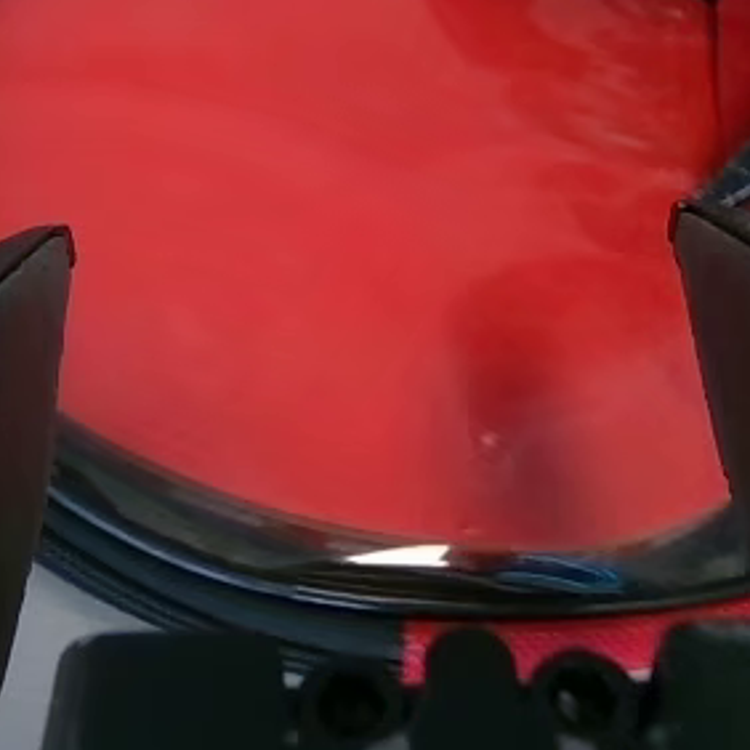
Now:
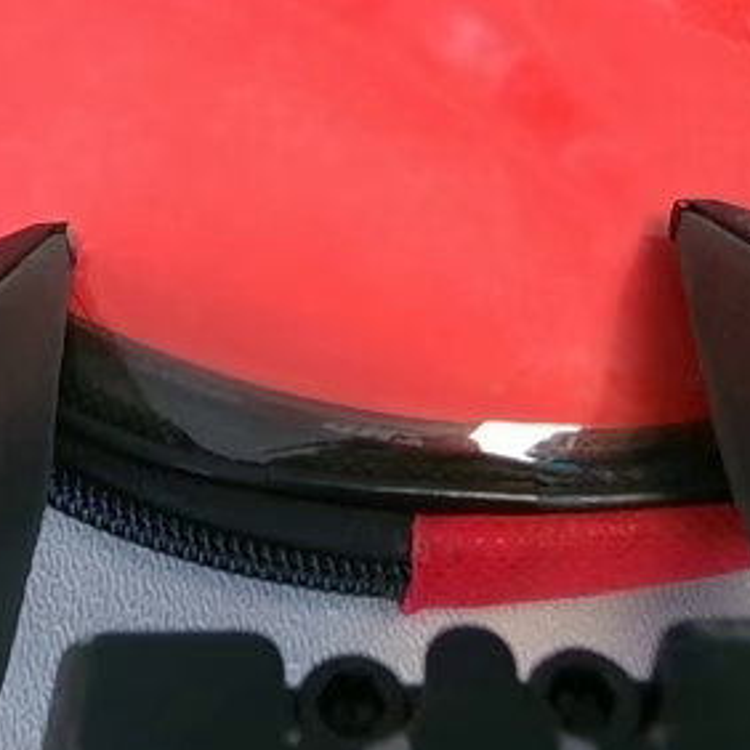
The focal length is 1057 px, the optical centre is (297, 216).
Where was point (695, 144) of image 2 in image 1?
[632, 368]
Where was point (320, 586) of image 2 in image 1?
hidden
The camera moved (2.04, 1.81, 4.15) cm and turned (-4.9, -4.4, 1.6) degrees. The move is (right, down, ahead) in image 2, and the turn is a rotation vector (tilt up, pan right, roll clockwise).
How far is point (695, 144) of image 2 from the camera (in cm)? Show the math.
Same point in image 1: (632, 368)
Lens distortion: small
Without the rotation = (632, 368) rotated by (4.9, 4.4, -1.6) degrees = (724, 269)
Parallax in y = 269 - 144 = 125 px
Pixels from centre = 269 - 216 = 53 px
Depth = (focal length * move down - pixels from centre * move ahead) / parallax = (1057 * 1.81 - 53 * 4.15) / 125 = (1913.17 - 219.95) / 125 = 1693.22 / 125 = 13.5 cm
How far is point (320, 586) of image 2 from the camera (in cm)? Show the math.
Same point in image 1: hidden, so can't triangulate
Estimated depth ≈ 11.1 cm
